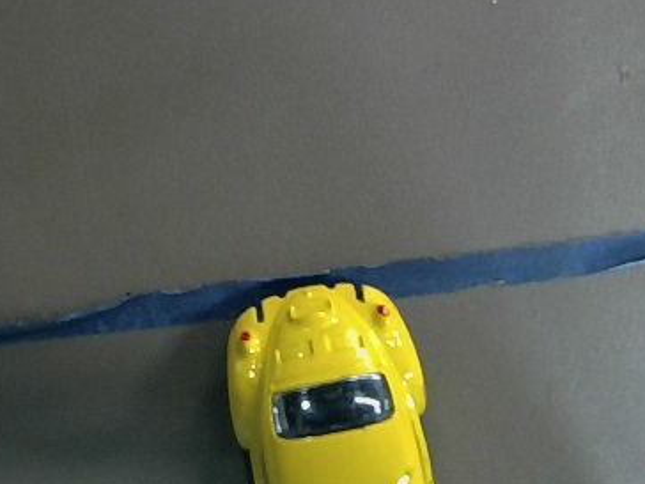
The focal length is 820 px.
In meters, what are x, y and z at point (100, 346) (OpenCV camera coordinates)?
(-0.057, 0.027, 0.206)

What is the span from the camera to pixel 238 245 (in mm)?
205

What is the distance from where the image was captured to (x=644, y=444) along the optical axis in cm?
22.7

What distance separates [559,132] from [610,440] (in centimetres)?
8.5

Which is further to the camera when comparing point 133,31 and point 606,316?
point 606,316

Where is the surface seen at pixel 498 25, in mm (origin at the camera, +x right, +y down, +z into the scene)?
(43, -52, 201)

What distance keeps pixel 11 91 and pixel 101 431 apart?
89 millimetres

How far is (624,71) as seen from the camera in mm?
206

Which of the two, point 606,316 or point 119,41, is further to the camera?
point 606,316

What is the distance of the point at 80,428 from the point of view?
0.210 m

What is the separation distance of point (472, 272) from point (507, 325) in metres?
0.017

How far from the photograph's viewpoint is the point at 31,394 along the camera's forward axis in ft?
0.677

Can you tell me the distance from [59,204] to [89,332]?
33 millimetres

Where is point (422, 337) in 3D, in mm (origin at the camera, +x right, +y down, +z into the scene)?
(26, 25, 215)

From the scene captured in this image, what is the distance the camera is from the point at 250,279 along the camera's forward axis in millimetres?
206

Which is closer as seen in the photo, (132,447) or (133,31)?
(133,31)

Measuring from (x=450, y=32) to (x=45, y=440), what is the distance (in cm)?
14.5

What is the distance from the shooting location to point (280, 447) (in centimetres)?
17.8

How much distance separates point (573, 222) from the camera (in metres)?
0.213

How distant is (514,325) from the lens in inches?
8.53

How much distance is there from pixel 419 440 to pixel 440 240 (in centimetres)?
5.1
